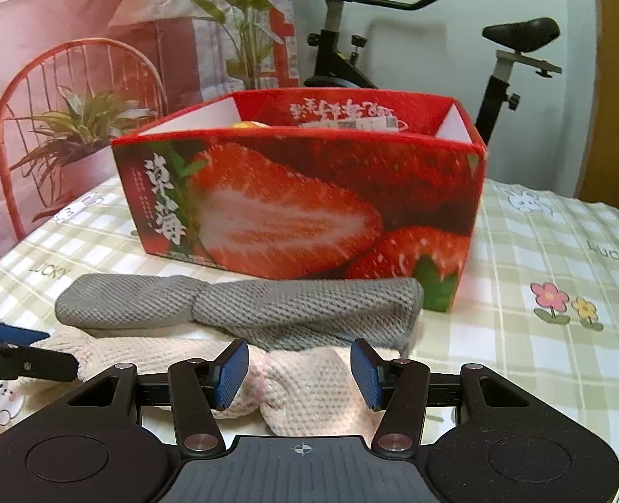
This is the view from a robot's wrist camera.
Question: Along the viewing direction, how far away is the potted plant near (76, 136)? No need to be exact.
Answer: Judging by eye, the potted plant near (76, 136) is 519mm from the camera.

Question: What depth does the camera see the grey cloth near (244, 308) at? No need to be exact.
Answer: The grey cloth near (244, 308) lies at roughly 214mm from the camera.

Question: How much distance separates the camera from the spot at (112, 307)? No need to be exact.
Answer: The spot at (112, 307) appears at a camera distance of 222mm.

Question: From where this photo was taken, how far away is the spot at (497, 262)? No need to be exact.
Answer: The estimated depth of the spot at (497, 262) from the camera is 283mm.

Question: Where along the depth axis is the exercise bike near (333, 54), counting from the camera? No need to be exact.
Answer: In camera coordinates, the exercise bike near (333, 54) has a depth of 1007mm.

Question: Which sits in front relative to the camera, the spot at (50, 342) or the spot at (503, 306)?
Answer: Of the two, the spot at (50, 342) and the spot at (503, 306), the one nearest the camera is the spot at (50, 342).

